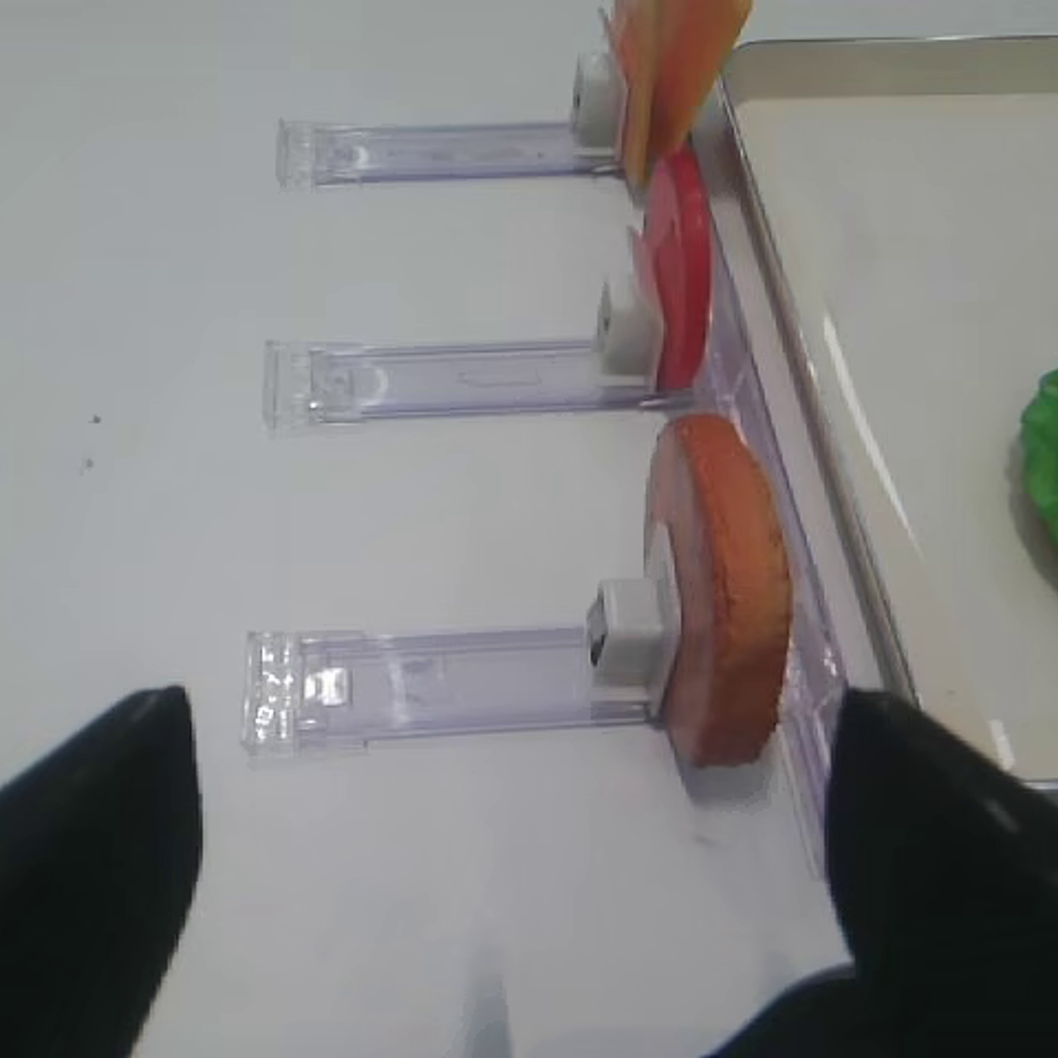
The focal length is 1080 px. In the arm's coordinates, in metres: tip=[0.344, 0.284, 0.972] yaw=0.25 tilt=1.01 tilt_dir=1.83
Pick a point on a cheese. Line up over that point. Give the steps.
Cheese: pixel (666, 65)
Where the gripper would land: (518, 1047)
Error right in the image ≈ 0.066 m
Error up in the image ≈ 0.342 m
Image right, in the arm's axes = (cos(yaw), sin(yaw)) = (cos(0.25), sin(0.25)) = (0.969, 0.247)
Image up, in the arm's axes = (-sin(yaw), cos(yaw)) = (-0.247, 0.969)
Move = error right * image right + error up * image up = 0.066 * (0.969, 0.247) + 0.342 * (-0.247, 0.969) = (-0.021, 0.348) m
Target = tip + move = (0.344, 0.284) + (-0.021, 0.348) = (0.323, 0.632) m
Length of the move = sqrt((-0.021)^2 + 0.348^2) = 0.349 m
Lined up to begin with (within 0.02 m)? 0.349 >= 0.02, so no
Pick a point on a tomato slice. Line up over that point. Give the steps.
Tomato slice: pixel (679, 267)
Where the gripper would land: (518, 1047)
Error right in the image ≈ 0.058 m
Error up in the image ≈ 0.222 m
Image right, in the arm's axes = (cos(yaw), sin(yaw)) = (cos(0.25), sin(0.25)) = (0.969, 0.247)
Image up, in the arm's axes = (-sin(yaw), cos(yaw)) = (-0.247, 0.969)
Move = error right * image right + error up * image up = 0.058 * (0.969, 0.247) + 0.222 * (-0.247, 0.969) = (0.001, 0.229) m
Target = tip + move = (0.344, 0.284) + (0.001, 0.229) = (0.345, 0.513) m
Length of the move = sqrt(0.001^2 + 0.229^2) = 0.229 m
Lined up to begin with (within 0.02 m)? 0.229 >= 0.02, so no
